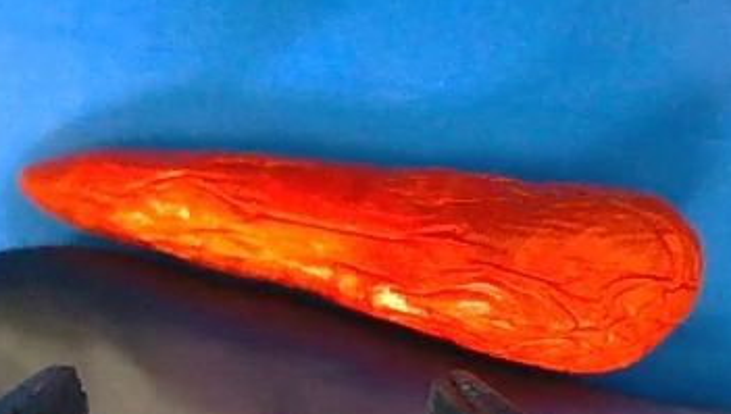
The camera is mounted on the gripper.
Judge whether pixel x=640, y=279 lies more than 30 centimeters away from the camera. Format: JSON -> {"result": false}
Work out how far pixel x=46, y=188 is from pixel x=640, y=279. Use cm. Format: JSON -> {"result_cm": 12.3}
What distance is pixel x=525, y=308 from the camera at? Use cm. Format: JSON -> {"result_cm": 17.1}
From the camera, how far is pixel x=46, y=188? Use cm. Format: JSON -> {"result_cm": 19.2}
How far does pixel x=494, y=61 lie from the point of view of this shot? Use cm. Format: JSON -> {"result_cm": 19.1}
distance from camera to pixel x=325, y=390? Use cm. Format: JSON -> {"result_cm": 17.5}
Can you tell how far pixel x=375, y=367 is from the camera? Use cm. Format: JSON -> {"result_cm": 17.7}
